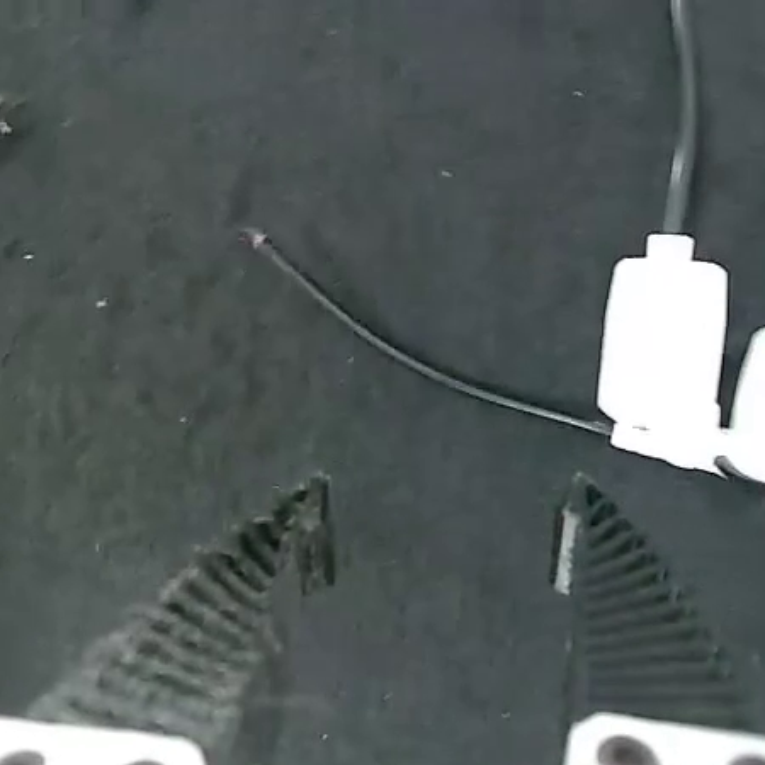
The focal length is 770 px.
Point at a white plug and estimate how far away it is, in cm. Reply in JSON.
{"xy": [663, 347], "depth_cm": 23.5}
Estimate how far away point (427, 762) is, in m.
0.260
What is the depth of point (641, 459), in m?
0.247
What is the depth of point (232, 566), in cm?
10.4
